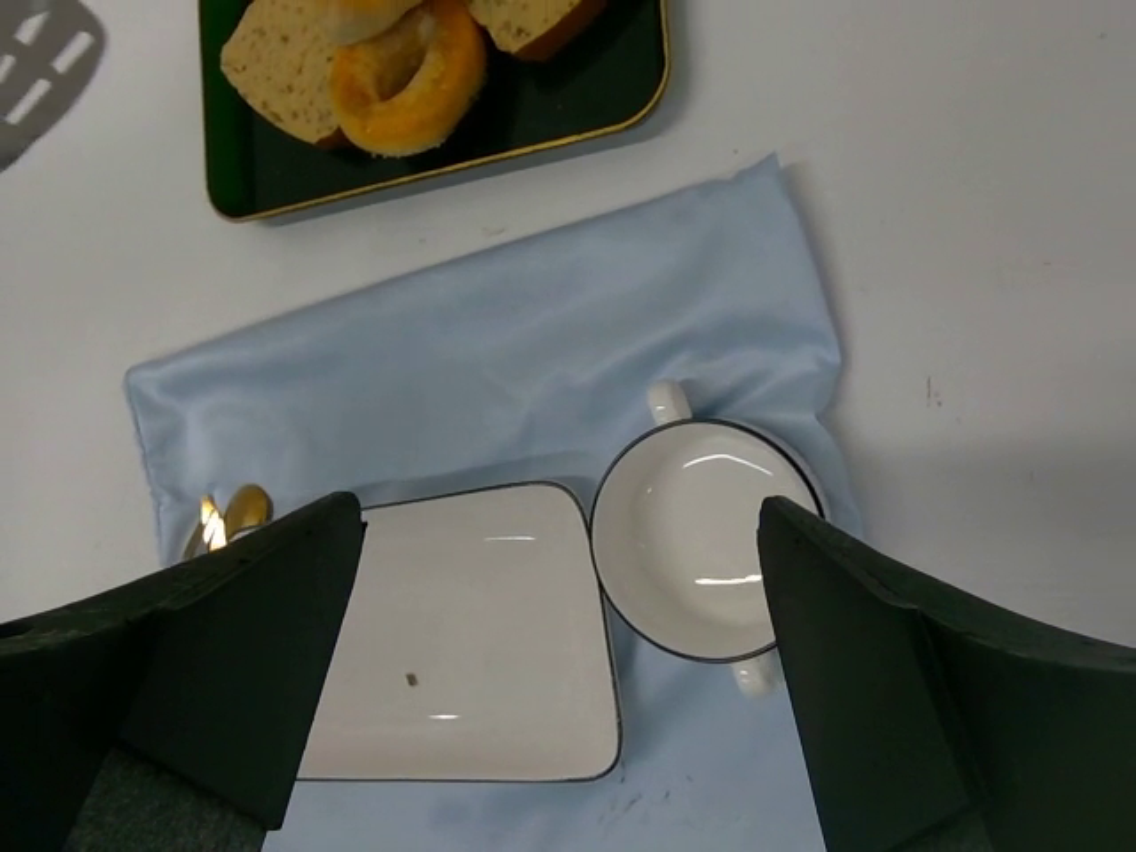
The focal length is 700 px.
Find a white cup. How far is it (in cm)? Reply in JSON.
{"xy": [680, 497], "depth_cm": 34.4}
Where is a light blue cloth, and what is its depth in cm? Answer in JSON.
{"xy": [503, 364], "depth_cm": 39.1}
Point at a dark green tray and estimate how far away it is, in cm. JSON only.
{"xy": [606, 80], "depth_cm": 37.6}
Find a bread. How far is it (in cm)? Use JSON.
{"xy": [529, 31], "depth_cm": 36.4}
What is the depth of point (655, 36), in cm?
36.5
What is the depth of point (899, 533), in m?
0.324
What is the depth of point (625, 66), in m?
0.372
